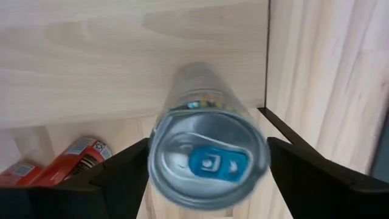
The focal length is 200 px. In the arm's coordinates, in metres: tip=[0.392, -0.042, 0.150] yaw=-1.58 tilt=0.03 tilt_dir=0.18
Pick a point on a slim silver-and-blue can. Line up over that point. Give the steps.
Slim silver-and-blue can: at (207, 161)
Spot straight below the gripper: (212, 144)
Error right in the picture ≈ -0.004 m
Error up in the picture ≈ 0.001 m
Picture right, in the arm's axes = (cos(yaw), sin(yaw)) = (cos(-1.58), sin(-1.58)) = (-0.009, -1.000)
Picture up, in the arm's axes = (-sin(yaw), cos(yaw)) = (1.000, -0.009)
Move = error right * picture right + error up * picture up = -0.004 * (-0.009, -1.000) + 0.001 * (1.000, -0.009) = (0.001, 0.004) m
Target = tip + move = (0.392, -0.042) + (0.001, 0.004) = (0.393, -0.038) m
Length of the move = sqrt(0.001^2 + 0.004^2) = 0.004 m
Lined up before the move (within 0.02 m)? 0.004 < 0.02, so yes
